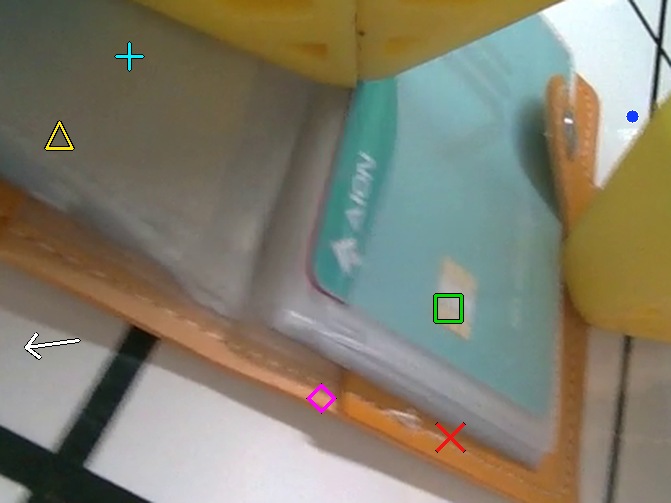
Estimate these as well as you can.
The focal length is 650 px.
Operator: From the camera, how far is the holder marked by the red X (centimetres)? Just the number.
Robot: 9.5
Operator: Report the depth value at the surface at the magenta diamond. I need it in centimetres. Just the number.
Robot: 8.4
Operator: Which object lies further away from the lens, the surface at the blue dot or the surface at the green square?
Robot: surface at the blue dot
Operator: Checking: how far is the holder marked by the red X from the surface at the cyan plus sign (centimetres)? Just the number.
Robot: 6.8
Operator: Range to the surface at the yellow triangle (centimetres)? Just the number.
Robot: 6.9
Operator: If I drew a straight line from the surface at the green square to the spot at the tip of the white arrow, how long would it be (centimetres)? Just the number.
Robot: 5.5
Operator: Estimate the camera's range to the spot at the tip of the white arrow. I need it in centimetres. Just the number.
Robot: 6.6
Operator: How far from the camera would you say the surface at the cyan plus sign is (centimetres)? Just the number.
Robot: 7.6
